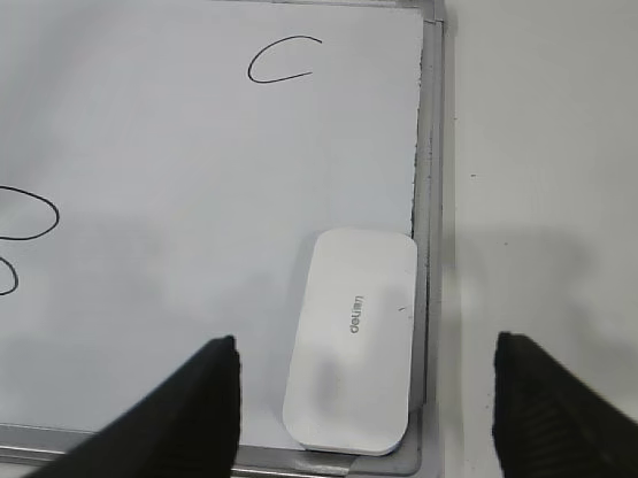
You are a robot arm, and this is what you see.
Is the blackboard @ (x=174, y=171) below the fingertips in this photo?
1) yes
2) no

2) no

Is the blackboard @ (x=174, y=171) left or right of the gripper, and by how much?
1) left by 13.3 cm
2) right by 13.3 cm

1) left by 13.3 cm

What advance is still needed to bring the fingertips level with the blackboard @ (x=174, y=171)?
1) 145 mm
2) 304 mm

2) 304 mm

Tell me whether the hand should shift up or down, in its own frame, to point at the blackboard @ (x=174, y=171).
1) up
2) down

2) down

